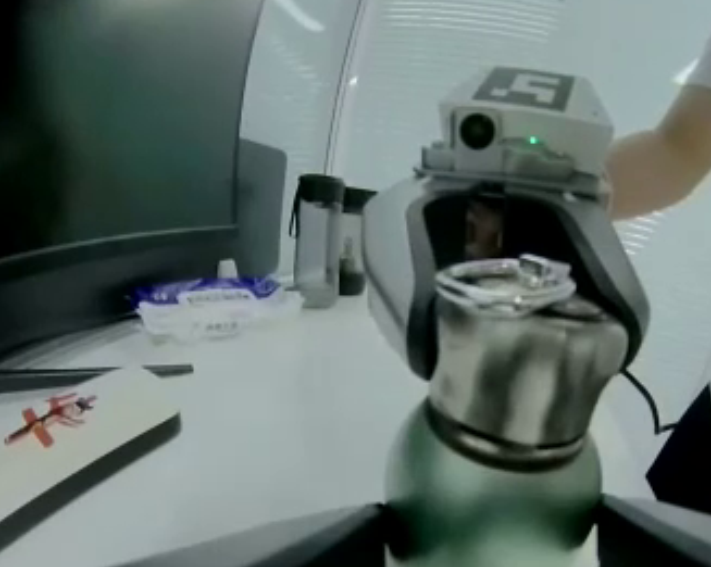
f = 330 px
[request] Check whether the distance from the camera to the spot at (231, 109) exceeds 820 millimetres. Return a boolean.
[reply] False
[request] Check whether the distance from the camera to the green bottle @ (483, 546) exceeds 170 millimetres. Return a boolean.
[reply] False
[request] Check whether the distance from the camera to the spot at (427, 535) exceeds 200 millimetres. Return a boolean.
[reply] False
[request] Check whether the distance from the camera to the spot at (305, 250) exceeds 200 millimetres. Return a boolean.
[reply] True
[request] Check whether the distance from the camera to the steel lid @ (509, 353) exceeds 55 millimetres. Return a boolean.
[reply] True
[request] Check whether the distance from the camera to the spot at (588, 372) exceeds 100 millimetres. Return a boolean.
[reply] False
